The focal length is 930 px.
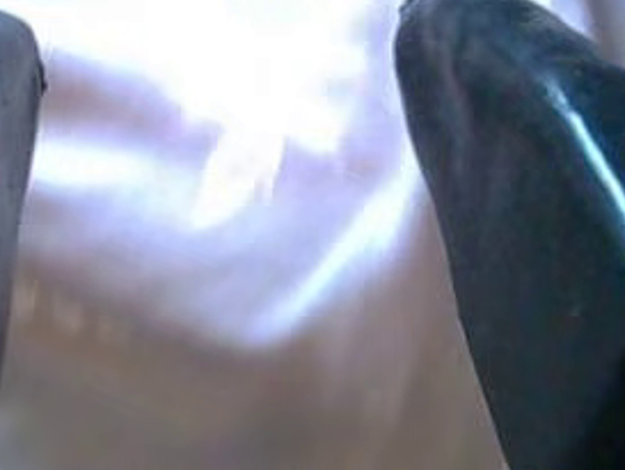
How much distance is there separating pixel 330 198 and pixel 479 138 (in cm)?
12.9

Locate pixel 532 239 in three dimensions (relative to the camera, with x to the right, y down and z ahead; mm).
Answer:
(16, 0, 72)

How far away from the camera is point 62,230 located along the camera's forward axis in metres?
0.226

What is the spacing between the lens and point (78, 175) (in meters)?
0.226

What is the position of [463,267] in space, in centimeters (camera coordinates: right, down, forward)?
(1.4, 0.3, 8.9)

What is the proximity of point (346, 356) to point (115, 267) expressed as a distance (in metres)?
0.059

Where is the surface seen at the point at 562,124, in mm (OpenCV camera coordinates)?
(18, -8, 69)

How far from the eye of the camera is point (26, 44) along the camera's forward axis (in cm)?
9.1

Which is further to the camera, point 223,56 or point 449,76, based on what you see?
point 223,56

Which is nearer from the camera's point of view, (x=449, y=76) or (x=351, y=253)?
(x=449, y=76)

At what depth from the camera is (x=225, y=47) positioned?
0.231 metres

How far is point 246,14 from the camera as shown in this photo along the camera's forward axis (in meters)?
0.234

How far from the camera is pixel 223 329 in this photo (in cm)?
21.0

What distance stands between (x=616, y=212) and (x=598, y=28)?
0.168 m

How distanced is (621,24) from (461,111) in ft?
0.502

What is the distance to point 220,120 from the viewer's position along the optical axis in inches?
8.73

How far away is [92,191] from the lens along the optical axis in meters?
0.224

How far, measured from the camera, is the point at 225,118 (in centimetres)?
22.2

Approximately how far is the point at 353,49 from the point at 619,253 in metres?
0.168

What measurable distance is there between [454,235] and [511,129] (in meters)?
0.019
